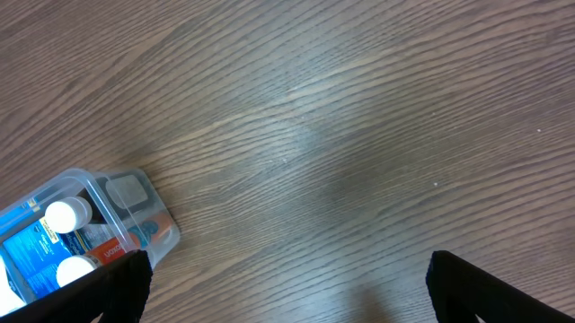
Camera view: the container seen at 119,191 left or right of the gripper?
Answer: Left
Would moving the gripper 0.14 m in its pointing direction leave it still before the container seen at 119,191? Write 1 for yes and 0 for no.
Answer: 1
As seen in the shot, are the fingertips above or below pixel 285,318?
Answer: Above
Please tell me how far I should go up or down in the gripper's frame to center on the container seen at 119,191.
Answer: Down 0.085 m
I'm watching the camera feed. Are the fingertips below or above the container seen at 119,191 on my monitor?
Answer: Below
